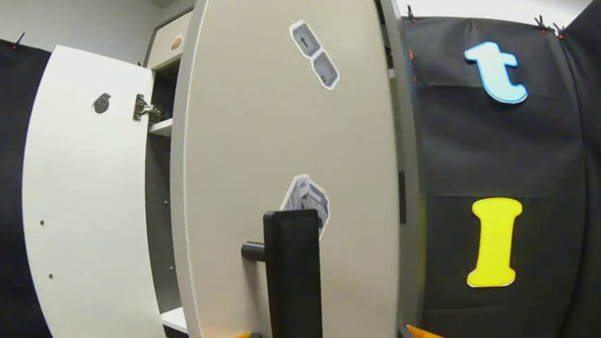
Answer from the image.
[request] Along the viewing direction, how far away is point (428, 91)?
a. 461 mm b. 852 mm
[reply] b.
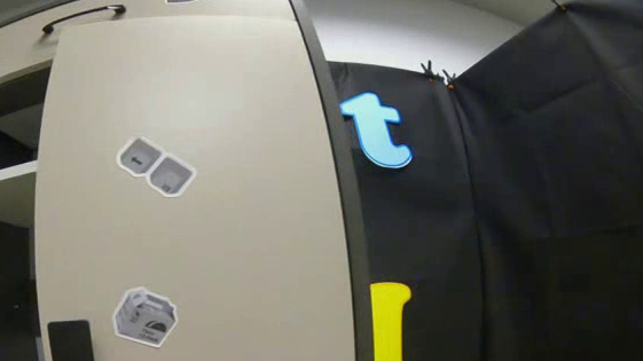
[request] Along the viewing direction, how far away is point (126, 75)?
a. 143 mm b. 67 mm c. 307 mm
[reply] c.
